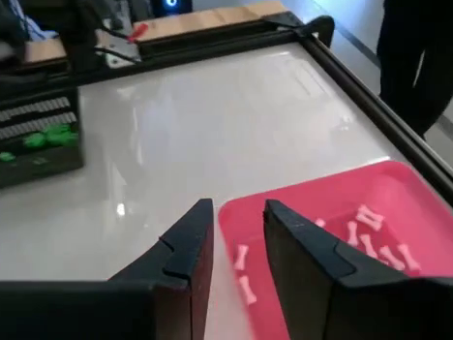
Query: Please estimate how far the pink bin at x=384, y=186 lies ahead of the gripper tips along its pointing axis.
Result: 18.7 centimeters
Query: Please estimate how far the small white bone at x=386, y=253 lies ahead of the gripper tips along its pointing axis.
Result: 15.2 centimeters
Query: Please report the up or down distance, in the wrist camera image, between the gripper's pointing line and the small white bone at x=386, y=253.
Result: down: 12.7 centimeters
Query: Estimate the left/right move needed to align the gripper with the small white bone at x=386, y=253.
Result: right: 14.9 centimeters
Query: lateral offset of the pink bin from the gripper fingers?
Result: right: 15.5 centimeters
